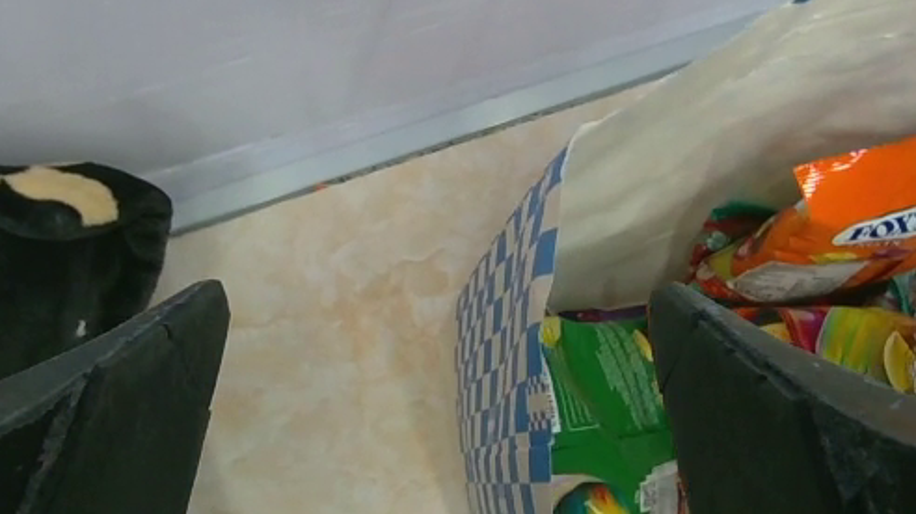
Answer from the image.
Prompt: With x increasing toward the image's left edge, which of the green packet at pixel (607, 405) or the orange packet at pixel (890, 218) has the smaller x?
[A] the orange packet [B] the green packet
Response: [A]

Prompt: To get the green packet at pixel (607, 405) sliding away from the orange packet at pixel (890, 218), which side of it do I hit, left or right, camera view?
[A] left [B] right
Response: [B]

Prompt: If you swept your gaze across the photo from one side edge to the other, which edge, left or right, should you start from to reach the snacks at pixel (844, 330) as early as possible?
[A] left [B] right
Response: [B]

